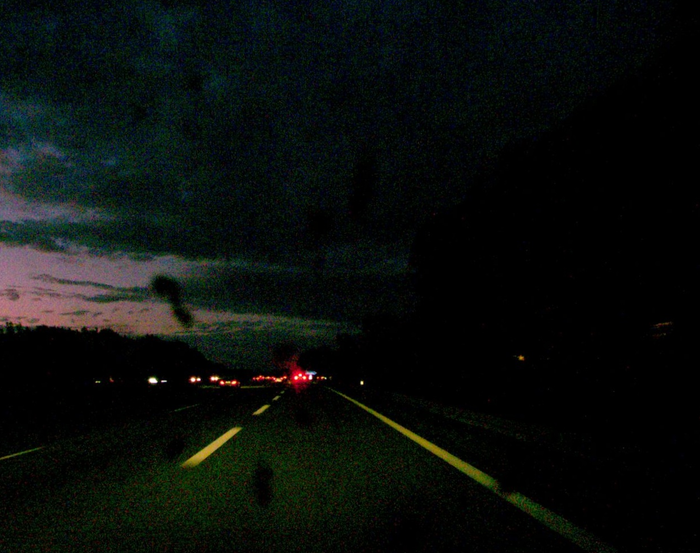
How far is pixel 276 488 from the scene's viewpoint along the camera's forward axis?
6.97 meters

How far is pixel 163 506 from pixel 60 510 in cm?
117

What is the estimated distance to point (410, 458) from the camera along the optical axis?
955 cm

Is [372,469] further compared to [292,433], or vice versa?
[292,433]

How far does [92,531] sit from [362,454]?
5.87 meters

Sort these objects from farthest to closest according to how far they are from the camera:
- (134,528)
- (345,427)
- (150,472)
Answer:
(345,427)
(150,472)
(134,528)

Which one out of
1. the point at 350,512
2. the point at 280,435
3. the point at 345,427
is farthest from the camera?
the point at 345,427

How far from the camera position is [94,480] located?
7540 millimetres

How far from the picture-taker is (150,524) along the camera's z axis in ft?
17.0

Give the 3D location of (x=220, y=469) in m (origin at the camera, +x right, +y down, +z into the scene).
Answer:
(-2.11, 3.10, 8.53)

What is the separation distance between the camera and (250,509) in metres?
5.82

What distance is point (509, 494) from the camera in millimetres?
6600

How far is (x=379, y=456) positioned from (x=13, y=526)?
620 cm

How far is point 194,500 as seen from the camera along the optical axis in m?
6.33

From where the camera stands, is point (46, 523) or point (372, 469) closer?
point (46, 523)

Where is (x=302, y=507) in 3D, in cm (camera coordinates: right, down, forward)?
(-53, 259, 594)

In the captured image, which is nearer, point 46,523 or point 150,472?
point 46,523

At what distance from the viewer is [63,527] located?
507 centimetres

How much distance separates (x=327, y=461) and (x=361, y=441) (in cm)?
291

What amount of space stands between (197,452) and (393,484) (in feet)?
15.8

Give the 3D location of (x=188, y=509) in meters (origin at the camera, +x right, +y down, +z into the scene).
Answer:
(-1.85, 2.63, 5.89)

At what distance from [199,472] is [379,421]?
983 cm

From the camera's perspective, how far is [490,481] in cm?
745
